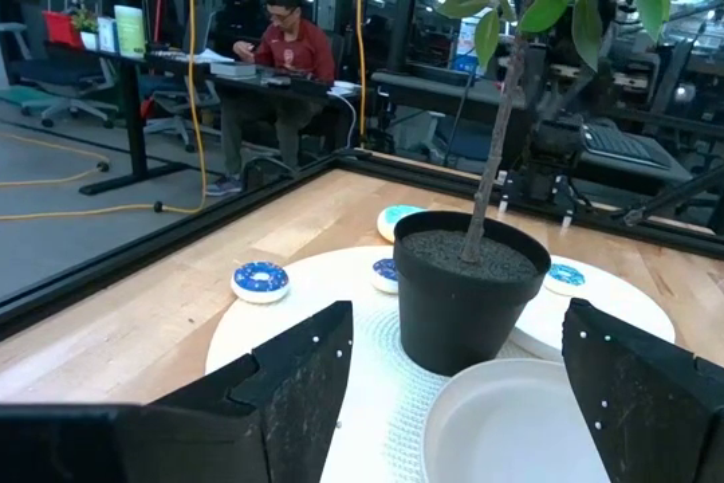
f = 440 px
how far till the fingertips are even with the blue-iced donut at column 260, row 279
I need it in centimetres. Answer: around 25.8 cm
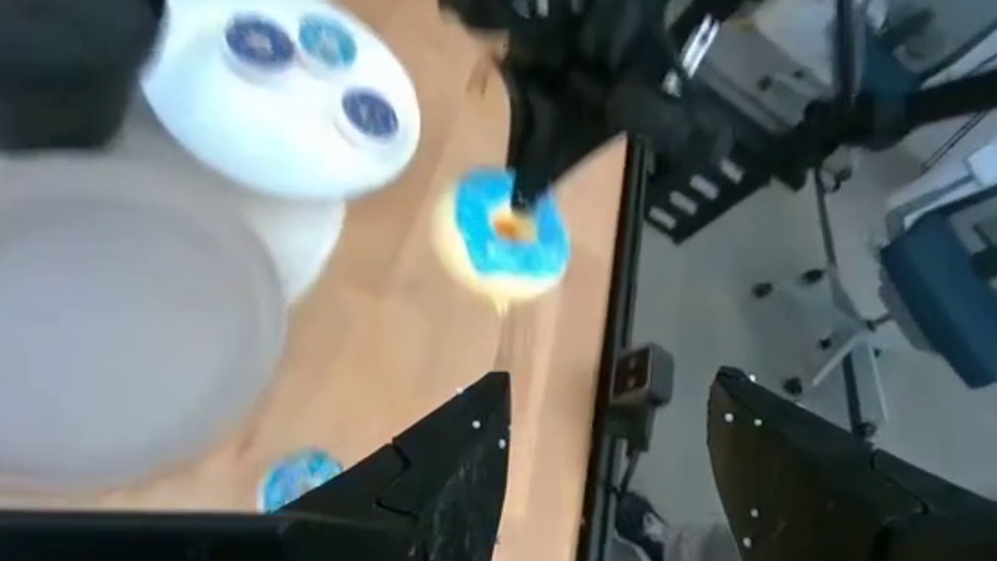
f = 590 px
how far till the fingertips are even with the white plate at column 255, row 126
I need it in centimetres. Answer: around 34.0 cm
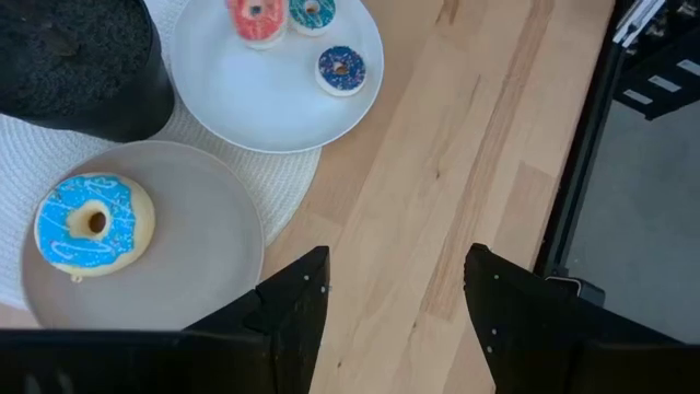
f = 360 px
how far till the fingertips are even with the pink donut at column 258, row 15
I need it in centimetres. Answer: around 26.3 cm
